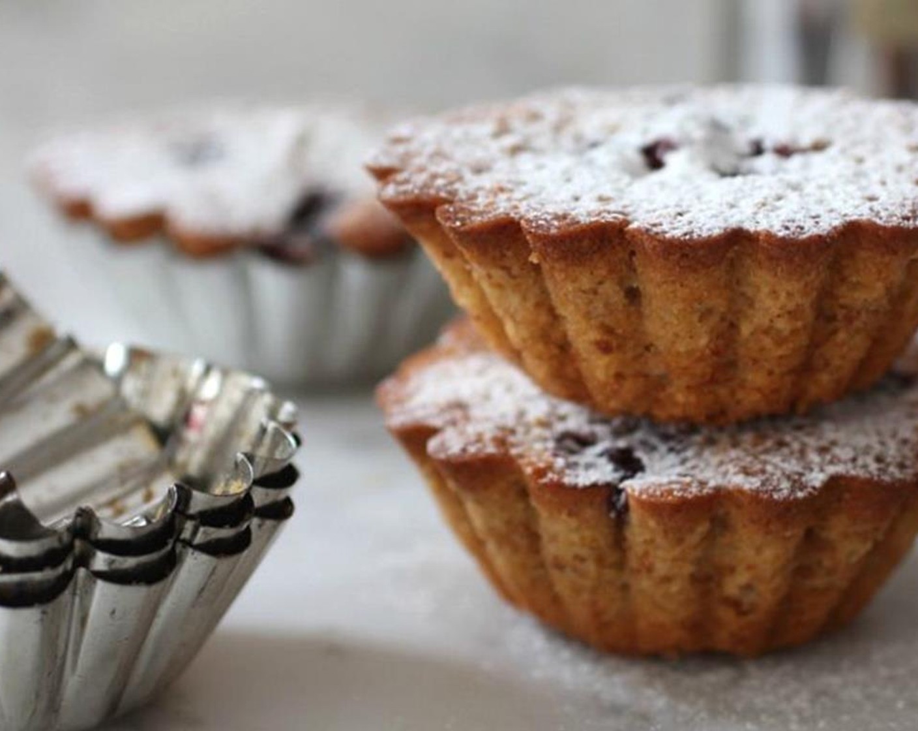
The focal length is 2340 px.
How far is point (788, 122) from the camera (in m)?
0.356
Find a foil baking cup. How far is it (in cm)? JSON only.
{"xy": [277, 307], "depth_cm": 44.1}
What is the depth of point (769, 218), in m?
0.325
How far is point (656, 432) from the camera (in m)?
0.344
